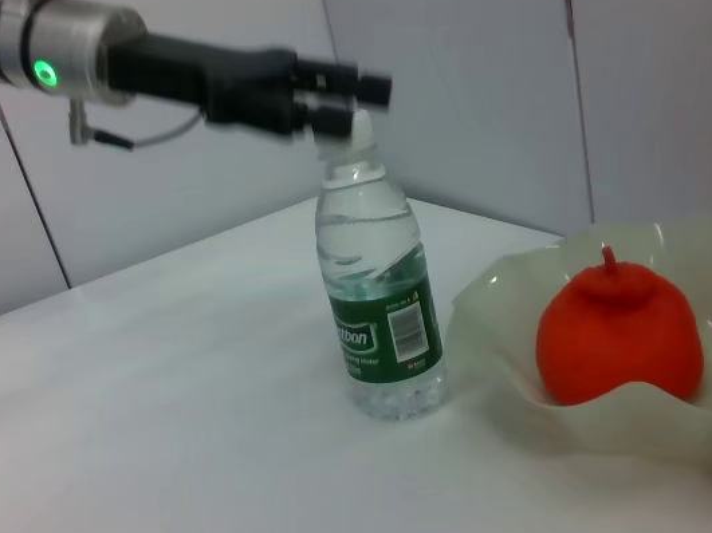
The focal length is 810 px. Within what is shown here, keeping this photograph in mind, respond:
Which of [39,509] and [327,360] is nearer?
[39,509]

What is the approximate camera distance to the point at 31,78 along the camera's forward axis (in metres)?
0.46

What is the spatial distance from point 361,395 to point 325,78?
187mm

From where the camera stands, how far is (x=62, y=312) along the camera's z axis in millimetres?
786

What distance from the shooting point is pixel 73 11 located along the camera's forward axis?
17.63 inches

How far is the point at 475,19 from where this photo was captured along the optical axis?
0.68 metres

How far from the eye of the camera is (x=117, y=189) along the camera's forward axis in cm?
86.7

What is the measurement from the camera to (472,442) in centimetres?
44.5

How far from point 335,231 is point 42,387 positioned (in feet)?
1.06

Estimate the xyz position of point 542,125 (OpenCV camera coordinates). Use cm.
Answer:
(14.8, -11.3, 65.5)

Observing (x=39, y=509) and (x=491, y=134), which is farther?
(x=491, y=134)

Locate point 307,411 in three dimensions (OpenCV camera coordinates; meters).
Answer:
(-0.031, 0.093, 0.514)

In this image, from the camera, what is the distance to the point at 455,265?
0.68 metres

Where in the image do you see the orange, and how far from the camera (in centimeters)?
(616, 339), 42.3 centimeters

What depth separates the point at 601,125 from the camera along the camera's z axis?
0.60 m

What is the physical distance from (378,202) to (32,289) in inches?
21.22

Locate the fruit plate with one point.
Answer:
[506,363]

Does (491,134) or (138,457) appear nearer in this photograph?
(138,457)

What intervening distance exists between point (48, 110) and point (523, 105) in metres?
0.47
